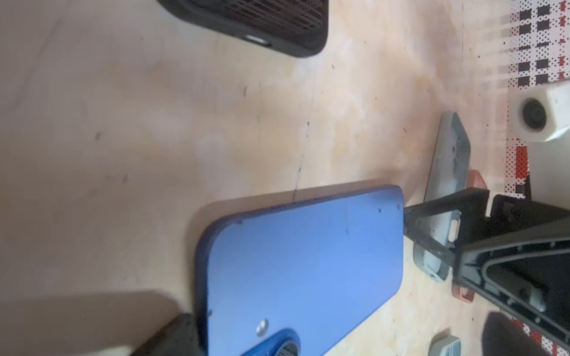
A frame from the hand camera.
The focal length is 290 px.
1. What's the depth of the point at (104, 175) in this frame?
I'd say 8.9 cm.
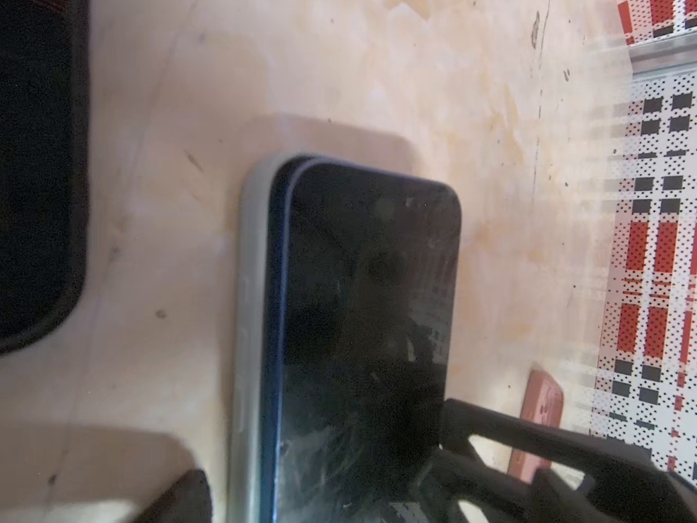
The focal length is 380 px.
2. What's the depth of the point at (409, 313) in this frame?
I'd say 13.2 cm.
